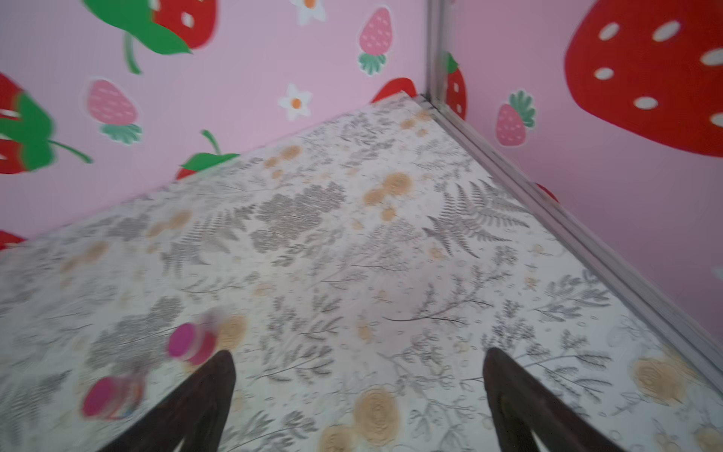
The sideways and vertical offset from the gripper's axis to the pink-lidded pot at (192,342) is 19.1 centimeters left and 15.7 centimeters down.
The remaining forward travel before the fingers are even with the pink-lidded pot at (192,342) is 13.7 centimeters.
